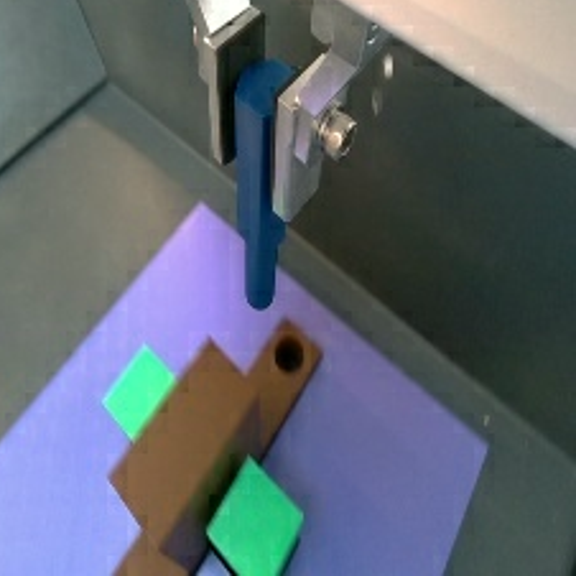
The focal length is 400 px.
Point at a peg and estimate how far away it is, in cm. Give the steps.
Location: (256, 192)
Edge pixels: (253, 306), (264, 62)
Apparent size = √((264 - 253)² + (306 - 62)²) = 244 px
True size ≈ 9.7 cm
Distance = focal length × true size / apparent size = 400 × 9.7 / 244 = 15.9 cm
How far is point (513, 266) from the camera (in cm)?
25.1
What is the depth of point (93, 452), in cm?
23.9
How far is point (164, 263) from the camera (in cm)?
29.7
